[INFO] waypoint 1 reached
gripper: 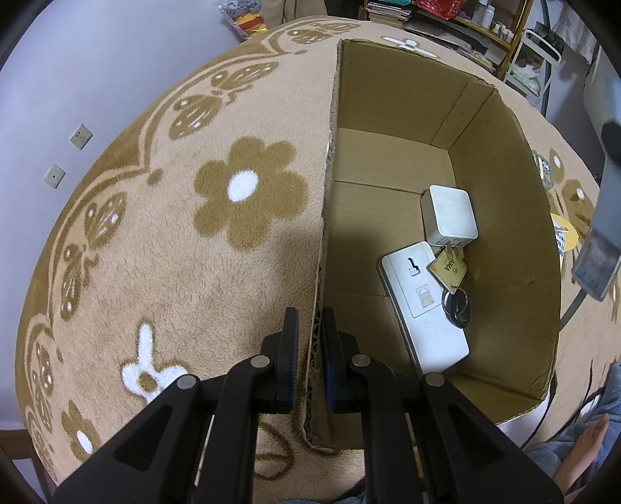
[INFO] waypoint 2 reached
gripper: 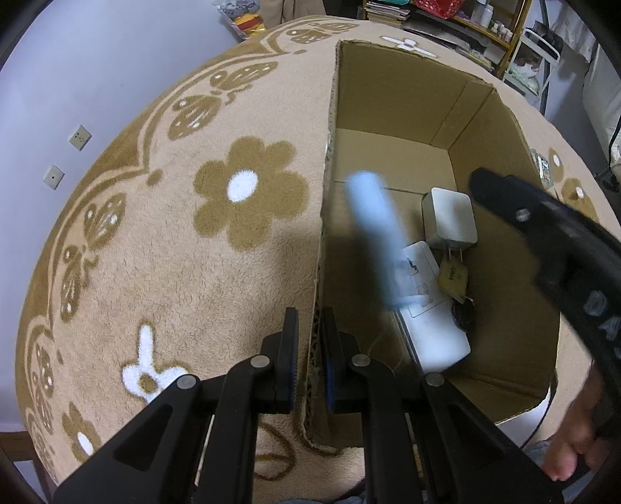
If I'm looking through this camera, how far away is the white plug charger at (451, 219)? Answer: About 7.0 inches.
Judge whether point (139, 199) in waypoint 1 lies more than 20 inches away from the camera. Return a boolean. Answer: False
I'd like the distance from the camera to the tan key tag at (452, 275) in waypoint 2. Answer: About 6.8 inches.
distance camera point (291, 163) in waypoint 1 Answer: About 8.7 inches.
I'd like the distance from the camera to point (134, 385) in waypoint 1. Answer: About 6.5 inches.
